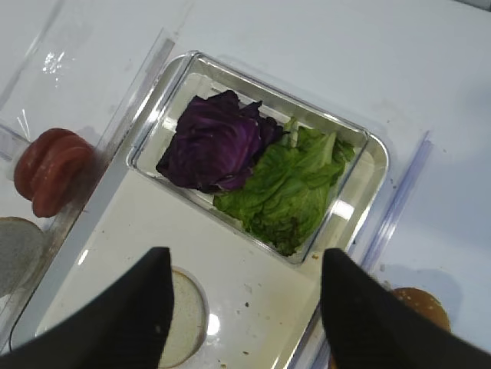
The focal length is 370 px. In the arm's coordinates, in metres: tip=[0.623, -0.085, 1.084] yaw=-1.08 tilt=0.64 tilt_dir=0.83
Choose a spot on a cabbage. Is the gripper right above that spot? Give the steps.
Cabbage: at (220, 138)
Going straight down, the gripper lands at: (307, 264)
Gap right in the image ≈ -0.077 m
Gap up in the image ≈ 0.117 m
Image right, in the arm's axes = (cos(yaw), sin(yaw)) = (cos(-1.08), sin(-1.08)) = (0.471, -0.882)
Image up, in the arm's axes = (-sin(yaw), cos(yaw)) = (0.882, 0.471)
Move = gap right × image right + gap up × image up = -0.077 × (0.471, -0.882) + 0.117 × (0.882, 0.471) = (0.067, 0.123) m
Target = tip + move = (0.623, -0.085) + (0.067, 0.123) = (0.690, 0.038) m
Distance to move = √(0.067² + 0.123²) = 0.140 m
Lined up (within 0.02 m)? 0.140 ≥ 0.02, so no
